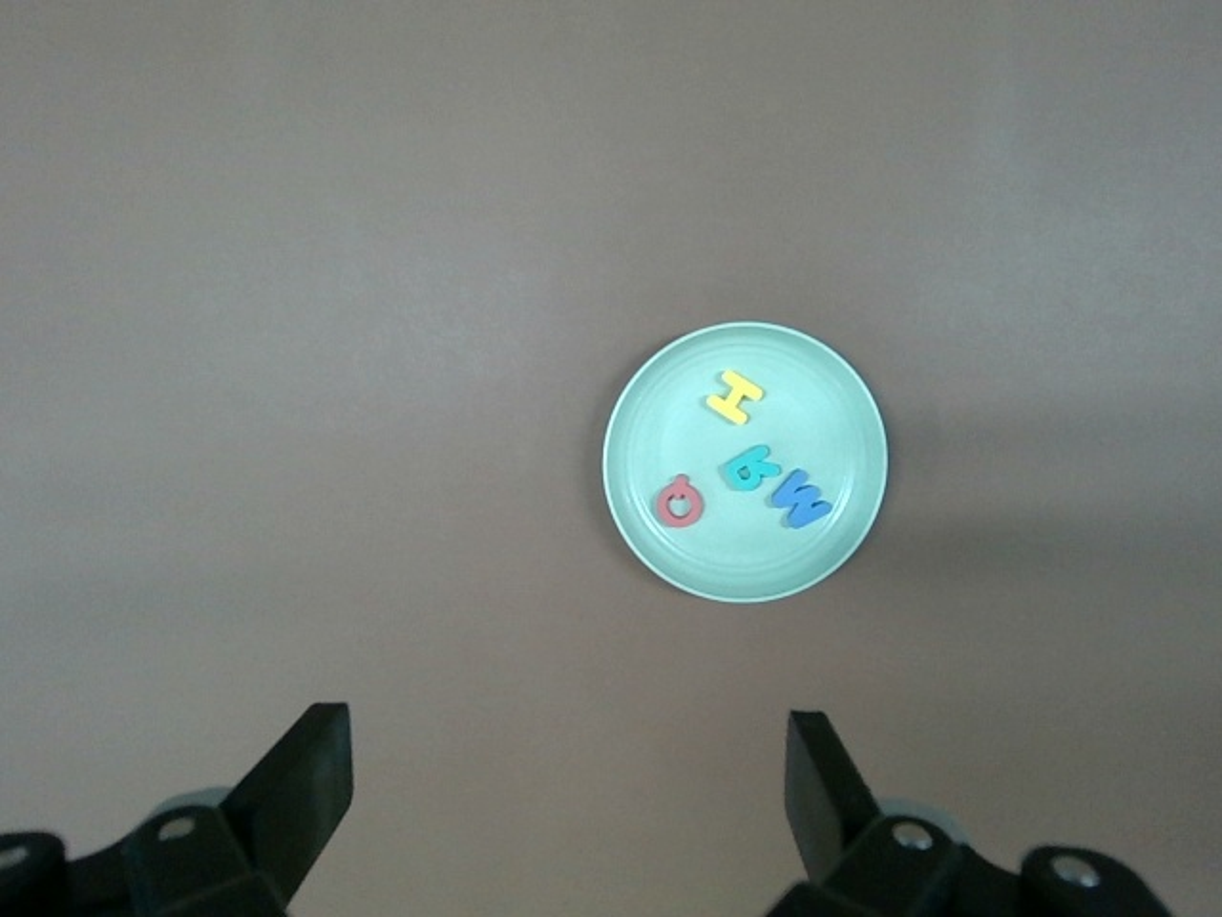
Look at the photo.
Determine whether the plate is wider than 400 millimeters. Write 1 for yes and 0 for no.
0
